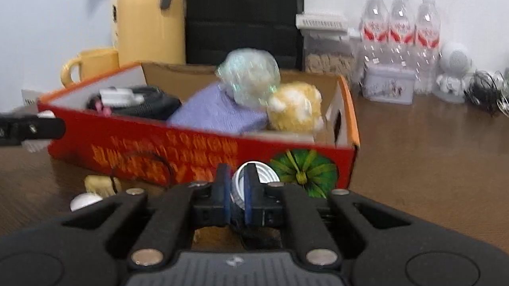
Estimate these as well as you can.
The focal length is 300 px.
Is the orange-edged cardboard box at (156, 153)'s pixel x-coordinate less than half the image width?
yes
Where, right or left, would the orange-edged cardboard box at (156, 153) be in a left-right mirrored copy of the picture?
right
